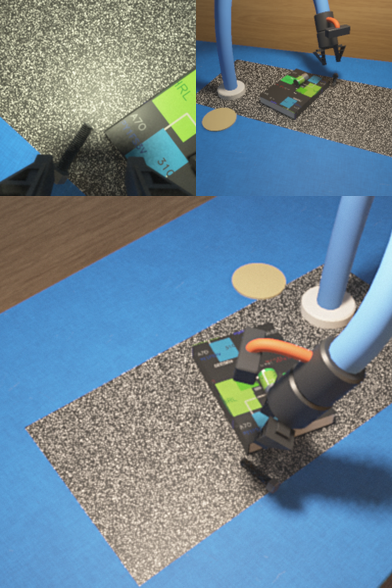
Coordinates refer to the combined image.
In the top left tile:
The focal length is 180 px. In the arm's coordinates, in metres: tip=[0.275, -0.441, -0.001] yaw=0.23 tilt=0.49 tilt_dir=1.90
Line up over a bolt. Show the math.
Bolt: at (70, 154)
Going straight down, the gripper lands at: (95, 146)
Gap right in the image ≈ -0.023 m
Gap up in the image ≈ -0.006 m
Image right, in the arm's axes = (cos(yaw), sin(yaw)) = (cos(0.23), sin(0.23)) = (0.974, 0.228)
Image up, in the arm's axes = (-sin(yaw), cos(yaw)) = (-0.228, 0.974)
Move = gap right * image right + gap up * image up = -0.023 * (0.974, 0.228) + (-0.006) * (-0.228, 0.974) = (-0.021, -0.011) m
New position = tip + move = (0.275, -0.441) + (-0.021, -0.011) = (0.254, -0.452) m
Distance to move = sqrt((-0.021)^2 + (-0.011)^2) = 0.024 m
Lined up to begin with (within 0.02 m)? 0.024 >= 0.02, so no
